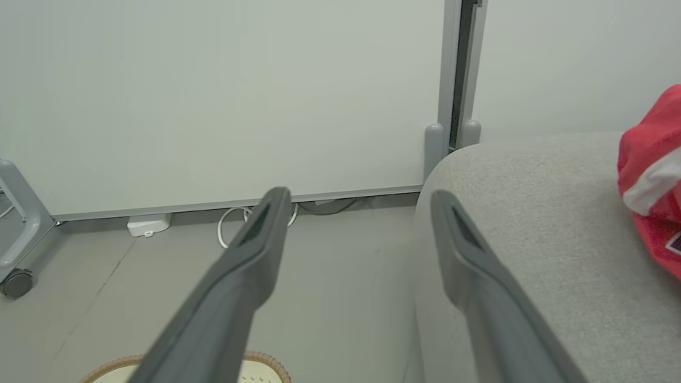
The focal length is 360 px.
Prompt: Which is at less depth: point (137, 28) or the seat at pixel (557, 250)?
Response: the seat at pixel (557, 250)

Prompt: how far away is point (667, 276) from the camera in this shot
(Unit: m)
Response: 0.25 m

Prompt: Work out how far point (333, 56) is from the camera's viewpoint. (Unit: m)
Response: 0.66 m

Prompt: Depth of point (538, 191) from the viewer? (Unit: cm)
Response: 36 cm

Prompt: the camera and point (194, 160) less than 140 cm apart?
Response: yes

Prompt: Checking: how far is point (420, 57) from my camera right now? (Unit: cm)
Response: 66 cm

